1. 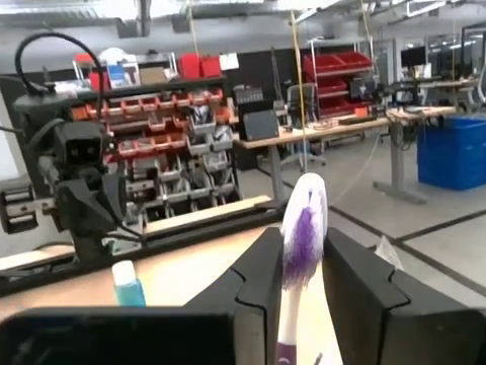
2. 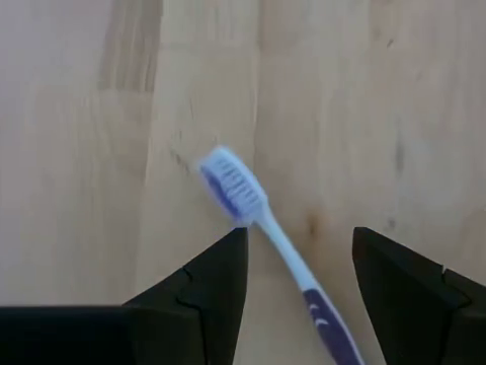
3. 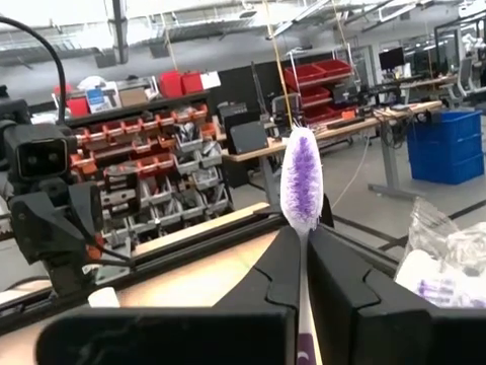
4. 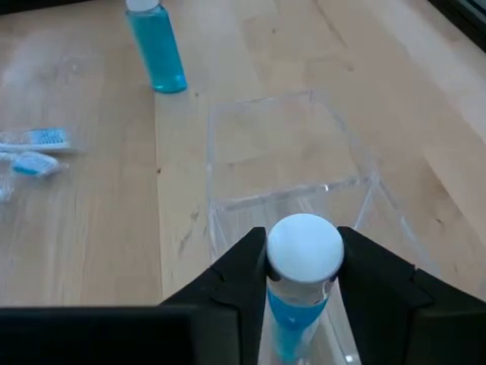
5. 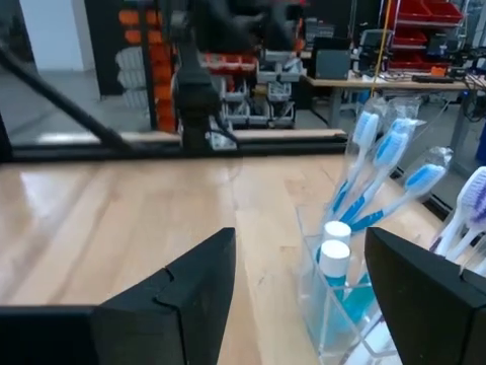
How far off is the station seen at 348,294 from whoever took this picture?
0.25 meters

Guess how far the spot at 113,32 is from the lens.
3.49 meters

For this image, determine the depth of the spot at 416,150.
3.00 meters

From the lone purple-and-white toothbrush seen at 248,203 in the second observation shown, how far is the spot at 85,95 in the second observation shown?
0.10 meters

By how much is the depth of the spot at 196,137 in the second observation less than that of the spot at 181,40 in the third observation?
4.62 meters

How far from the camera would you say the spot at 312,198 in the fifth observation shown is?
0.53 meters

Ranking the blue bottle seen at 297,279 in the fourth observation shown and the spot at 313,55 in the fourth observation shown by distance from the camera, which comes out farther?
The spot at 313,55 in the fourth observation shown

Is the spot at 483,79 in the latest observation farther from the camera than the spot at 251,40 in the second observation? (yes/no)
Yes

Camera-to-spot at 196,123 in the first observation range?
2.15 meters

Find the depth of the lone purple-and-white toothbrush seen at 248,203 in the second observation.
0.13 meters

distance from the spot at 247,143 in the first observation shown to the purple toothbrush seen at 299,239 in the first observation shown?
2.14 meters

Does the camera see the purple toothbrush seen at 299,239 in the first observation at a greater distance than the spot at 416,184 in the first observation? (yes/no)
No

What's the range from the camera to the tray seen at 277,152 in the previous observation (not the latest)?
0.24 meters

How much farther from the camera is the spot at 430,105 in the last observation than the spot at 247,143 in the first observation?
1.54 meters

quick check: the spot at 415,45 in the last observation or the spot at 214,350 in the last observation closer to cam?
The spot at 214,350 in the last observation

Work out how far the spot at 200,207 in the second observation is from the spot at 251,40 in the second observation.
0.08 meters

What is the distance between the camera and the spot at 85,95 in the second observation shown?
0.16 meters

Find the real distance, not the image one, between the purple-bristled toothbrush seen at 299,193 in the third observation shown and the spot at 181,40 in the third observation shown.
5.17 meters

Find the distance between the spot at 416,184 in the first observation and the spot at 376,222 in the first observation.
0.99 meters

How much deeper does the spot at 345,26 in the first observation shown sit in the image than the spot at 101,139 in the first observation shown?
4.58 meters

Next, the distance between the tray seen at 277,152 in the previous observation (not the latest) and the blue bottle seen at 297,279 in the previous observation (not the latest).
0.16 meters

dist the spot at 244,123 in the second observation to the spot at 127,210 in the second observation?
0.06 meters

